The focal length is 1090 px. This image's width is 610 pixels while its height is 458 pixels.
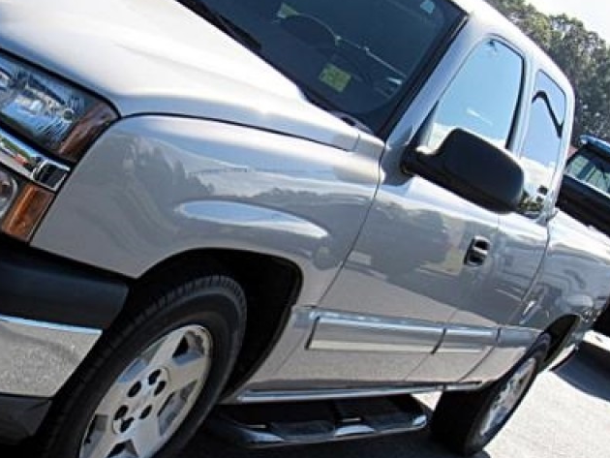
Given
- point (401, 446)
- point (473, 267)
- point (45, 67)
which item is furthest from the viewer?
point (401, 446)

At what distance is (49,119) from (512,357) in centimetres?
357

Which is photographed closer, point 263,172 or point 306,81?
point 263,172

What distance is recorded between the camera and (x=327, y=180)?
3233 mm

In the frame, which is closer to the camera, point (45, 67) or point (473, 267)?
point (45, 67)

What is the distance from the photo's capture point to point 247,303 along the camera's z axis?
3.38 meters

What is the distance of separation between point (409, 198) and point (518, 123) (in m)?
1.29

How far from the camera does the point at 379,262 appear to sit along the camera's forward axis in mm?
3632

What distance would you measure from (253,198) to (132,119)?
514mm

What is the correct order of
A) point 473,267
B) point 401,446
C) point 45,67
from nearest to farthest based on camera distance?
point 45,67 < point 473,267 < point 401,446

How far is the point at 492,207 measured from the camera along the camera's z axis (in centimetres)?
372

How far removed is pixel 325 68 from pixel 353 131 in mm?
349

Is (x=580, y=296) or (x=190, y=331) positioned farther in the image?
(x=580, y=296)

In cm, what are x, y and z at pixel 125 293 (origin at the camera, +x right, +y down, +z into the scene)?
(-45, 16, 269)

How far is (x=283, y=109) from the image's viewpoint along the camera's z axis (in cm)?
312

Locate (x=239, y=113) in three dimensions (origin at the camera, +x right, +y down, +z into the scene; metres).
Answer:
(-0.17, -0.31, 2.91)

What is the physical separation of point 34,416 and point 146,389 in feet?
1.45

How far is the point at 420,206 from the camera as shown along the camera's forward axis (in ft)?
12.2

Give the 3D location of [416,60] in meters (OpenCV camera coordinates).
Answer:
(0.39, -0.59, 3.84)

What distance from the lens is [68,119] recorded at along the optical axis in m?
2.49

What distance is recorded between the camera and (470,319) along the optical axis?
4611mm

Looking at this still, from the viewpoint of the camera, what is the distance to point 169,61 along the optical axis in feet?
9.16

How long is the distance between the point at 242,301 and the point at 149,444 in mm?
545
